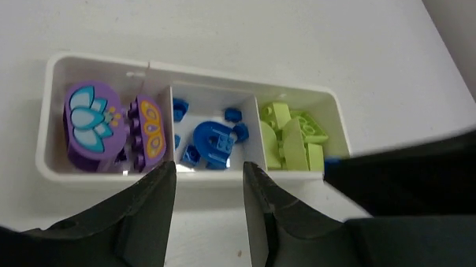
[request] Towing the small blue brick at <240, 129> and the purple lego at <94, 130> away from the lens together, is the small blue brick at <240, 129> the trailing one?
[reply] no
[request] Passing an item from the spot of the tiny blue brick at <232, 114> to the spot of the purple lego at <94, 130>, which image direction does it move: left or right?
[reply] left
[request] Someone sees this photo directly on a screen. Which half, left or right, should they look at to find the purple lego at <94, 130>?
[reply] left
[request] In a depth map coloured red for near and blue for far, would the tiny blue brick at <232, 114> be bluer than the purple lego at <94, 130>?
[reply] yes
